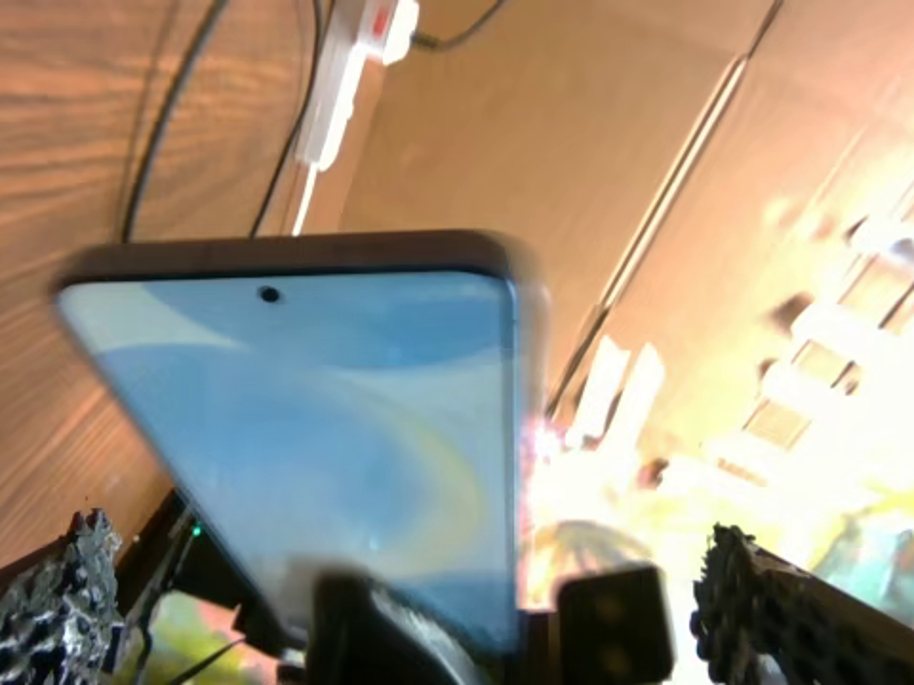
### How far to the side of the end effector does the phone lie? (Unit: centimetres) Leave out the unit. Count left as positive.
+1.6

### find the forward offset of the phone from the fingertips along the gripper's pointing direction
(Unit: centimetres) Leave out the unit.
1.8

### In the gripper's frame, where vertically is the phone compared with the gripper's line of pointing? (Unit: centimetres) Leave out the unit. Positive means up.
+2.5

